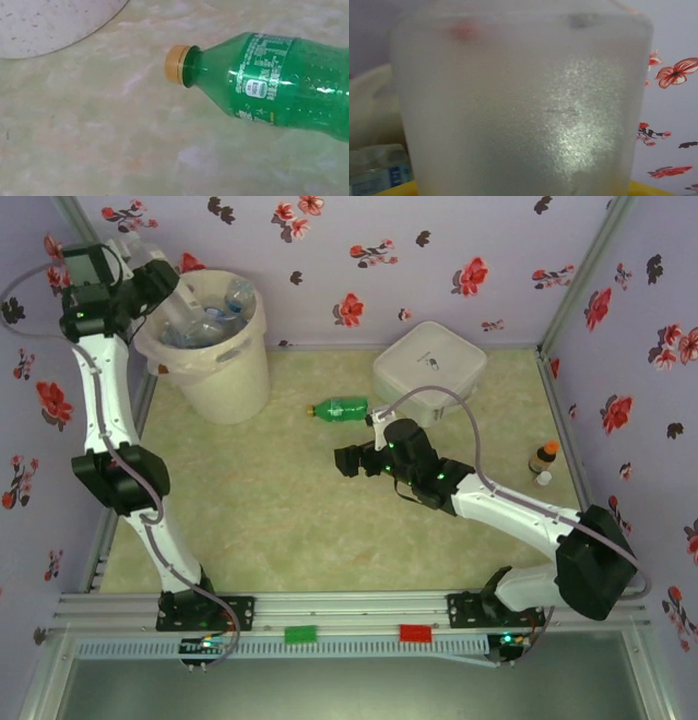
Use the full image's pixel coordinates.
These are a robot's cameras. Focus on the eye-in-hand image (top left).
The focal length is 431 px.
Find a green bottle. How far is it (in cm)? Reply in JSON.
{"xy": [301, 86], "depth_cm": 26.2}
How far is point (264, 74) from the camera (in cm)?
27.4
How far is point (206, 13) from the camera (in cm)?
40.6
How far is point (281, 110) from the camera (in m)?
0.275
